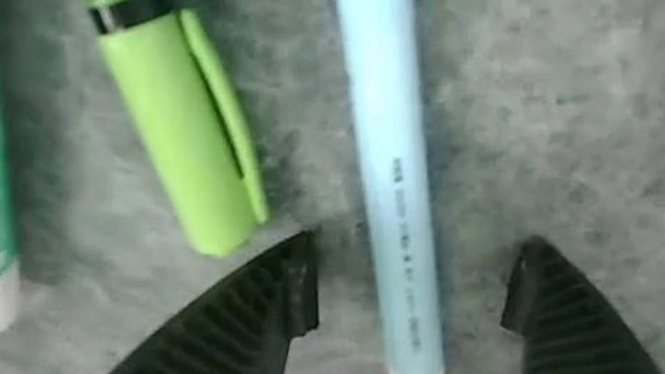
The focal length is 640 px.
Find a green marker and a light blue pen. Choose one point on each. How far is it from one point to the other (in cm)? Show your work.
Green marker: at (182, 126), depth ~ 10.1 cm
Light blue pen: at (380, 99), depth ~ 10.1 cm
Difference across the image ~ 3.2 cm
Depth difference = 10.1 - 10.1 = 0.0 cm
Distance = sqrt(difference across the image**2 + depth difference**2) = sqrt(3.2**2 + 0.0**2) = 3.2 cm
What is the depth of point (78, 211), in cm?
12.1
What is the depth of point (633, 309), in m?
0.127
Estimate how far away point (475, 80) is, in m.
0.108
